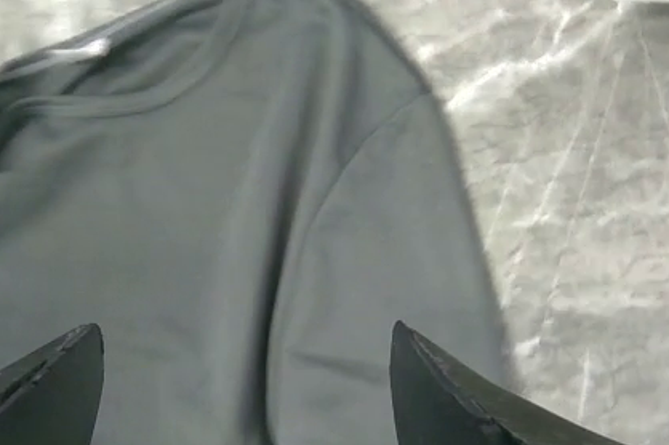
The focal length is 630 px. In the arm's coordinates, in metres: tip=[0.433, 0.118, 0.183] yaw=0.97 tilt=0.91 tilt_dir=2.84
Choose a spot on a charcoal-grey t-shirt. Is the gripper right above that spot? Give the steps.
Charcoal-grey t-shirt: at (215, 178)
Where the gripper would land: (383, 294)
Error right in the picture ≈ -0.088 m
Error up in the picture ≈ 0.060 m
Picture right, in the arm's axes = (cos(yaw), sin(yaw)) = (cos(0.97), sin(0.97)) = (0.565, 0.825)
Picture up, in the arm's axes = (-sin(yaw), cos(yaw)) = (-0.825, 0.565)
Move = error right × picture right + error up × picture up = -0.088 × (0.565, 0.825) + 0.060 × (-0.825, 0.565) = (-0.099, -0.039) m
New position = tip + move = (0.433, 0.118) + (-0.099, -0.039) = (0.334, 0.079) m
Distance to move = √((-0.099)² + (-0.039)²) = 0.106 m
Lined up (within 0.02 m)? 0.106 ≥ 0.02, so no
